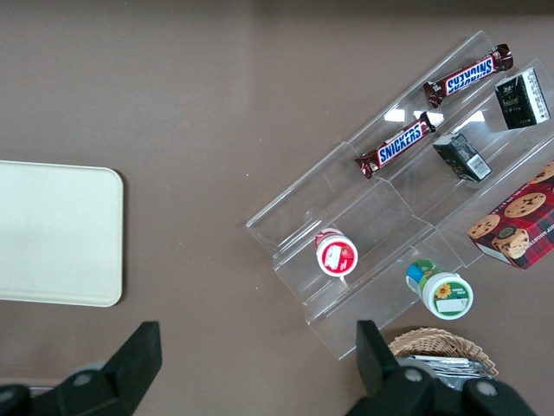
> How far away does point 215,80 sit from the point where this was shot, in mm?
579 mm
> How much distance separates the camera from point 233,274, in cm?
61.6 cm
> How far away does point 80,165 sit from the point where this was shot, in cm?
60.3 cm
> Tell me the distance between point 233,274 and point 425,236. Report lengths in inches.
12.9 in
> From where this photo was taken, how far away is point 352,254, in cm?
42.2 cm
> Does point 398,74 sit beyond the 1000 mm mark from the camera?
no
